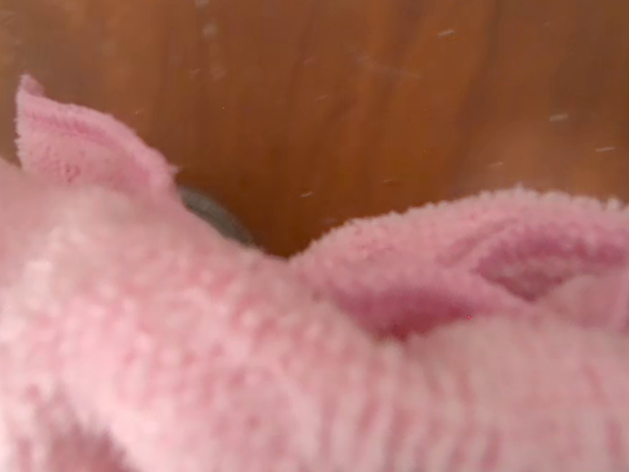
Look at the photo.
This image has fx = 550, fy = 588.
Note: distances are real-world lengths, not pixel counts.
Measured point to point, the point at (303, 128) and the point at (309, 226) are 1 inch apart.
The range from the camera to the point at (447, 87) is 6 inches.
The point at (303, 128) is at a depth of 6 inches.
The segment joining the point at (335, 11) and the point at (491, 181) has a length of 2 inches.
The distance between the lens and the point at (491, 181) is 6 inches.
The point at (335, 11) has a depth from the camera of 6 inches.
